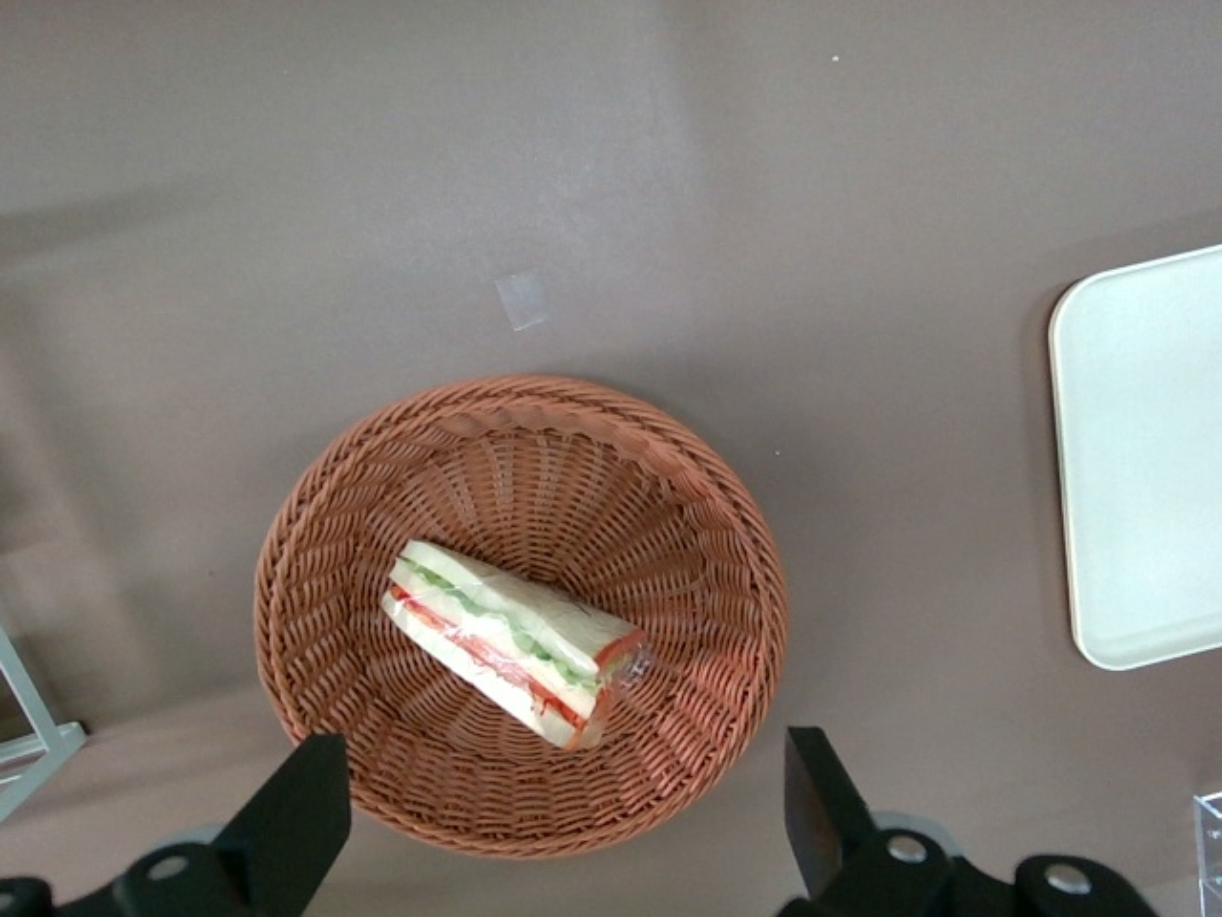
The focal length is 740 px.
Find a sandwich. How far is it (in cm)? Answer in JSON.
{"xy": [512, 640], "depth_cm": 37.1}
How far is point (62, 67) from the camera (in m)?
0.39
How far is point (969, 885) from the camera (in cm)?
9.8
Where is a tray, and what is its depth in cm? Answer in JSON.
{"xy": [1146, 461], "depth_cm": 46.7}
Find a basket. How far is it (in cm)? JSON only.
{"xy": [346, 554], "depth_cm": 44.0}
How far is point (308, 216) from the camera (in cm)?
41.1
